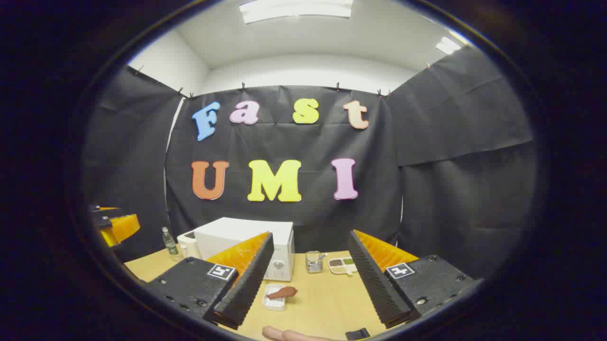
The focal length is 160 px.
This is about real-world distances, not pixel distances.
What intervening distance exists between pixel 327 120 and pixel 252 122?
1.831 ft

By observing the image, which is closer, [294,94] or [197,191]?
[197,191]

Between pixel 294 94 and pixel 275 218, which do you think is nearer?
pixel 275 218

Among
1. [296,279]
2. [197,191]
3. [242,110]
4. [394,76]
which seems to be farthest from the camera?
[394,76]

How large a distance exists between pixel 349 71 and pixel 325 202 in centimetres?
156.8

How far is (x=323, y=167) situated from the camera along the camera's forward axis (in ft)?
3.284

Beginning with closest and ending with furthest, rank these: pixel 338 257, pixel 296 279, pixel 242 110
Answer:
pixel 296 279, pixel 338 257, pixel 242 110

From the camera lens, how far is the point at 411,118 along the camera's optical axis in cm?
82.4

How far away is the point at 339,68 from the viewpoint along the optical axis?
4.185 feet

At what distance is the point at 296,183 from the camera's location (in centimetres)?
98.0

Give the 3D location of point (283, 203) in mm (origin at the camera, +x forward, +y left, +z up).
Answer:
(954, 142, -215)

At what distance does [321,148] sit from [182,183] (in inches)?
42.79

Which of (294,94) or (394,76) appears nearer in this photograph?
(294,94)

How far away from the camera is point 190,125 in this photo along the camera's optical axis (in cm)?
93.9

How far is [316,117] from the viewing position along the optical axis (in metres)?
1.058

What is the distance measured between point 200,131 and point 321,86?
108.5cm

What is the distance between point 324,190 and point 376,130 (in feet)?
2.150

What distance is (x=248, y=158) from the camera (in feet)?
3.259

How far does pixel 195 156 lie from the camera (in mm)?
925

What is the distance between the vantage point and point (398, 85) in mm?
1210

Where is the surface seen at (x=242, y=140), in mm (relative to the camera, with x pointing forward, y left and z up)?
(1005, 454, 268)

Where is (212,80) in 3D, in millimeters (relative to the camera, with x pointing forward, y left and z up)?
(1191, 1084, 1229)

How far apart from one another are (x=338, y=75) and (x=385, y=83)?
540mm
